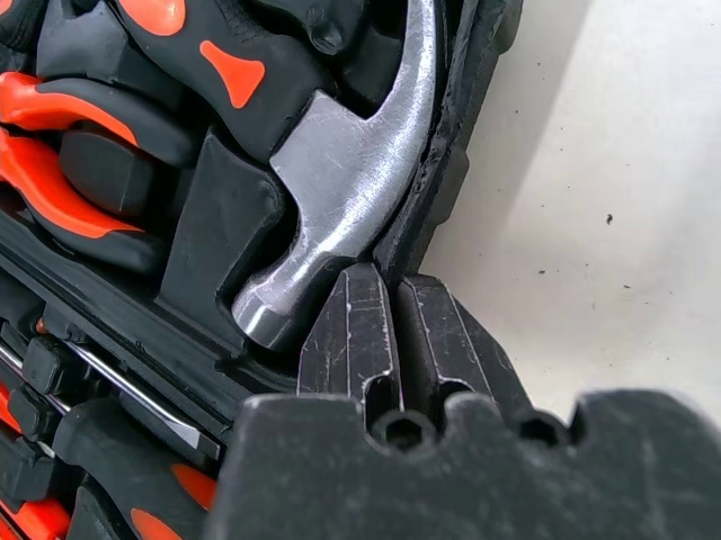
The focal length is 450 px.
distance from camera to the hammer at [339, 191] (mm)	103
point [368, 181] depth value (mm)	99
point [528, 39] z distance from camera (mm)	114
distance from camera to point [206, 270] (mm)	118
point [323, 335] camera distance (mm)	75
direct distance point [206, 270]–the hammer at [339, 191] (mm)	43
